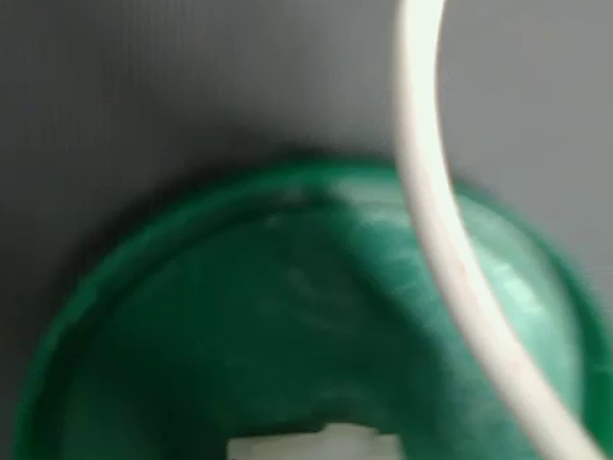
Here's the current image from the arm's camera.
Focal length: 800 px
Q1. Quick one: depth of the spot at (x=202, y=15)? Reply in plain English.
A1. The distance from the camera to the spot at (x=202, y=15) is 111mm.

Q2. For this image, determine the depth of the spot at (x=153, y=61). Reply in plain English.
A2. The spot at (x=153, y=61) has a depth from the camera of 112mm.

Q3. Camera distance of the spot at (x=342, y=70)? Reply in plain English.
A3. From the lens, the spot at (x=342, y=70) is about 114mm away.

Q4. How much distance separates the camera from the spot at (x=521, y=157)? Reply in plain English.
A4. The spot at (x=521, y=157) has a depth from the camera of 118mm.

Q5. what depth is the spot at (x=13, y=45) at
Reply in plain English.
A5. The estimated depth of the spot at (x=13, y=45) from the camera is 108mm.

Q6. How far apart are the spot at (x=202, y=15) and the spot at (x=342, y=70) in real space, point to point? Reply in plain English.
A6. Taking depth into account, the spot at (x=202, y=15) and the spot at (x=342, y=70) are 21mm apart.

